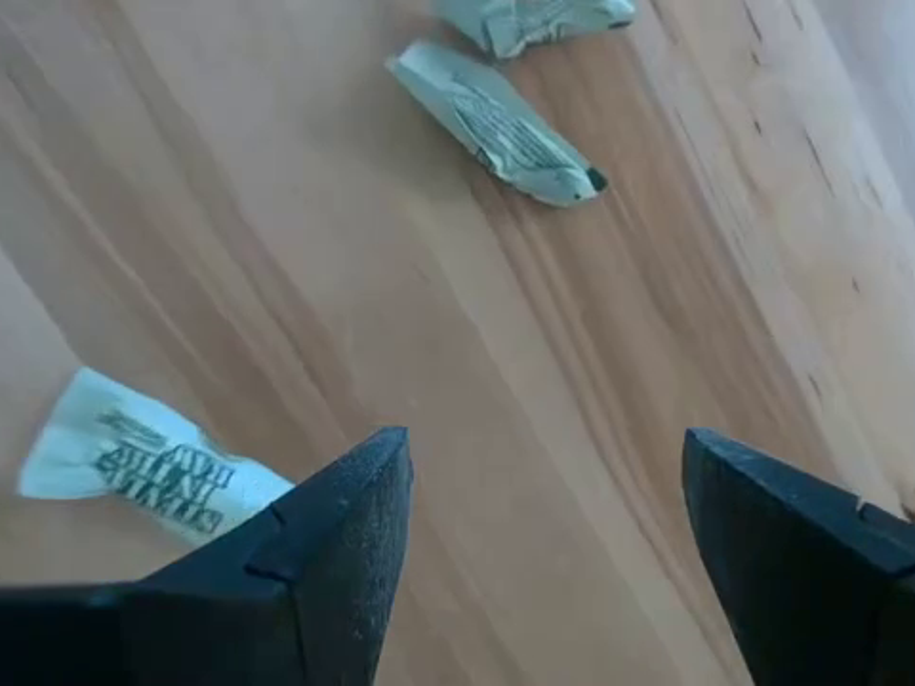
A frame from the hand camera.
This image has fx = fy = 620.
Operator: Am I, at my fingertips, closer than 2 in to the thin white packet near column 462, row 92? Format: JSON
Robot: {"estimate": false}
